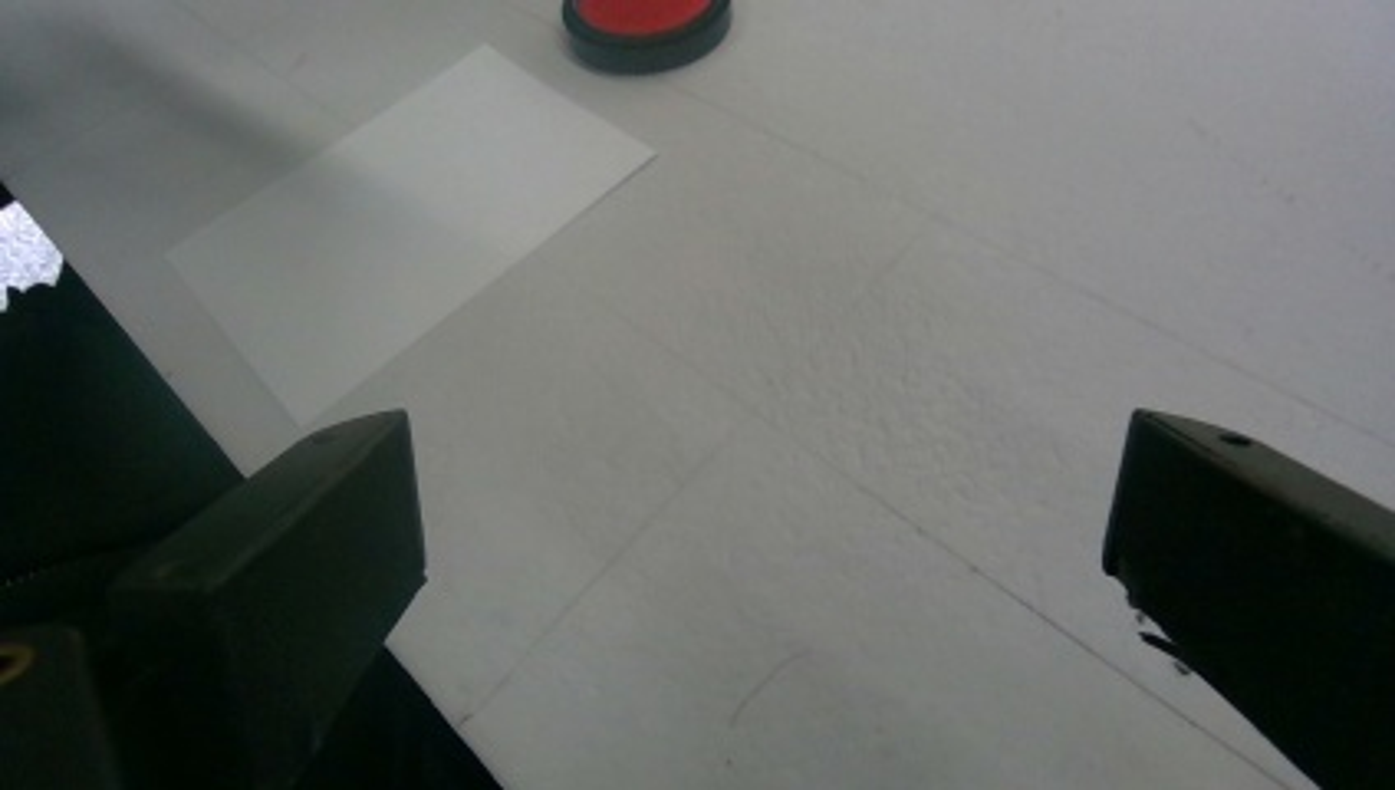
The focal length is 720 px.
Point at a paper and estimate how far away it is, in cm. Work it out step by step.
Position in the image: (412, 225)
Edge pixels: (230, 343), (557, 93)
Apparent size = √((557 - 230)² + (343 - 93)²) = 412 px
Actual size ≈ 14.8 cm
Distance = focal length · actual size / apparent size = 720 · 14.8 / 412 = 25.9 cm
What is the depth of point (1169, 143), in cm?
23.5
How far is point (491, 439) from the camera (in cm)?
20.3
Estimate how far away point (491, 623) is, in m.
0.18
